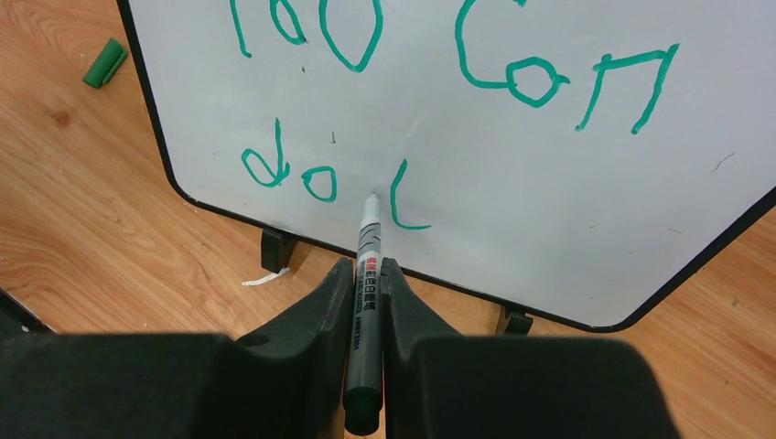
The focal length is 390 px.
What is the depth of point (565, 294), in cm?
22.4
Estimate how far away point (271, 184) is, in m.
0.230
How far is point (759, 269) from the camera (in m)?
0.273
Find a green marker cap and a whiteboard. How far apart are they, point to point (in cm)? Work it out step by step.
Green marker cap: pixel (112, 57), depth ≈ 30.8 cm
Whiteboard: pixel (551, 127), depth ≈ 16.4 cm
Gap in the image plane ≈ 29.9 cm
Depth gap = 30.8 − 16.4 = 14.4 cm
Distance = √(gap in the image plane² + depth gap²) = √(29.9² + 14.4²) = 33.2 cm
